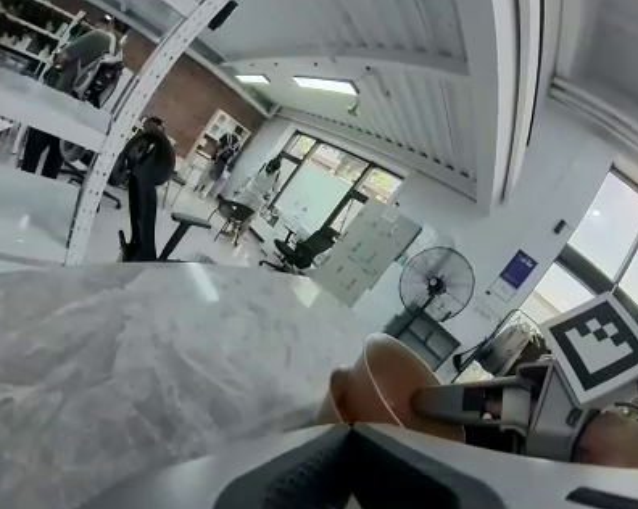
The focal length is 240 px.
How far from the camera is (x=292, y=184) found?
18.306 feet

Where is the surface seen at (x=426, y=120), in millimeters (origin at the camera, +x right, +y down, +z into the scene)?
(1307, -1780, 2863)

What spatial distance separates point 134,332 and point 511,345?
337.4 cm

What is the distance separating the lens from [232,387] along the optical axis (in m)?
0.17

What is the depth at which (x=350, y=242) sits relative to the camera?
139.12 inches

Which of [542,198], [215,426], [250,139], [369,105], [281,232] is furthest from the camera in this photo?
[250,139]

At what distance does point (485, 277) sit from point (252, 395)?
344.1 centimetres

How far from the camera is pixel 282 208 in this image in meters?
5.47

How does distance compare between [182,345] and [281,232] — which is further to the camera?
[281,232]

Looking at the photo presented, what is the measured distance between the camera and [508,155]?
7.177ft

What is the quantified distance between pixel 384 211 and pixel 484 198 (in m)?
1.36

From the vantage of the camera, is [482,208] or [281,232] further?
[281,232]

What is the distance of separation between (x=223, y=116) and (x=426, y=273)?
5477 mm

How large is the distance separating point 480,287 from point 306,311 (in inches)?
126.00

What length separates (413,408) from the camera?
18.0cm

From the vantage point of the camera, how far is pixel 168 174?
806mm

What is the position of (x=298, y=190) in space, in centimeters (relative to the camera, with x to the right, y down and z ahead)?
(-44.4, -139.1, 539.7)

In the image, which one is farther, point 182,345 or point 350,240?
point 350,240

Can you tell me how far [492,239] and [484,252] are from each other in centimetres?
22.1

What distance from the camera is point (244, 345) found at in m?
0.23

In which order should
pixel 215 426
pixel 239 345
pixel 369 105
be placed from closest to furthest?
1. pixel 215 426
2. pixel 239 345
3. pixel 369 105

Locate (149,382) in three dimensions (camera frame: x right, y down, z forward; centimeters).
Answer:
(-11.7, 7.9, 13.3)

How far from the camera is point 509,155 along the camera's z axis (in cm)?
217.9
